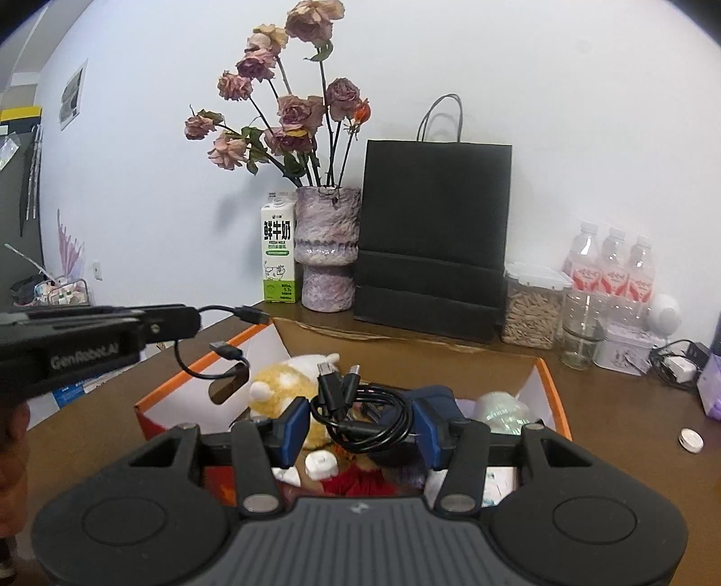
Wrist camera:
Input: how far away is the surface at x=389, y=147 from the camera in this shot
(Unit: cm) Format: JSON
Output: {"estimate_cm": 51.2}
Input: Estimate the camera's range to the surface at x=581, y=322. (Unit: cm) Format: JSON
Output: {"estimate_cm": 46.1}
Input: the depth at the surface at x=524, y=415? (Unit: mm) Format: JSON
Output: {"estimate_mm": 261}
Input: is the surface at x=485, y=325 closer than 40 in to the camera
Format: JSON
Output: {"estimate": true}
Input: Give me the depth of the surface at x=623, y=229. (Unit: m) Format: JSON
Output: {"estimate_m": 0.470}
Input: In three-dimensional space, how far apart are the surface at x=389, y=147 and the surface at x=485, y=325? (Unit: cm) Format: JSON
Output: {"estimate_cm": 34.3}
